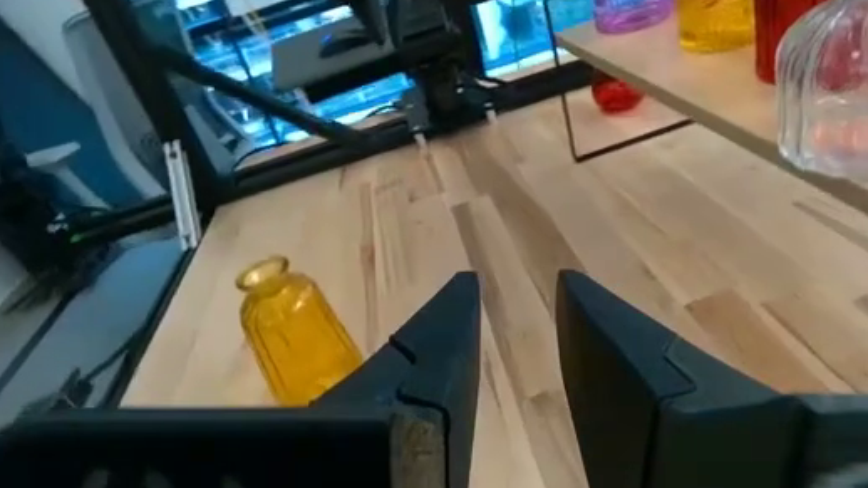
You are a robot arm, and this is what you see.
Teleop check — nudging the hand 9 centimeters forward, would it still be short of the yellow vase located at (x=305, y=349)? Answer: Yes
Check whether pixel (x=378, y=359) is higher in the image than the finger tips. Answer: No
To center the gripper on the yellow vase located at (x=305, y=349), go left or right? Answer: Left
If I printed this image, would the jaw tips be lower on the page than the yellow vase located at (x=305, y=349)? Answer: No
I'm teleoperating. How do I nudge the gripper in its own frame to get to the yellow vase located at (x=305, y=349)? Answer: Left: 11.8 centimeters, down: 16.5 centimeters, forward: 21.1 centimeters
